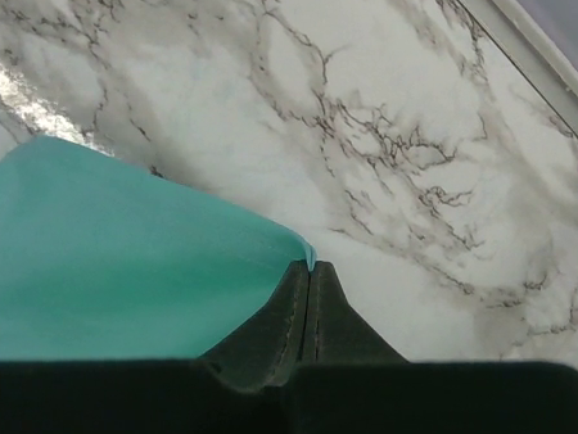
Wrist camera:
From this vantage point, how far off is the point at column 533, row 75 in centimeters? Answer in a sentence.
I'd say 31 cm.
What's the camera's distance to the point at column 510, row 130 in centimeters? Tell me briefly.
Somewhere near 31 cm.
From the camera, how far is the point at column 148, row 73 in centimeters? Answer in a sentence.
Its depth is about 26 cm.
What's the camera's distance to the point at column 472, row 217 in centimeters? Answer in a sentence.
The depth is 30 cm.
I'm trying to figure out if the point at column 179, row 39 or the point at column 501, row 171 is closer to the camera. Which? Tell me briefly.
Should be the point at column 179, row 39.
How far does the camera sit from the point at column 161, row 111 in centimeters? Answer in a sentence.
Its depth is about 26 cm.
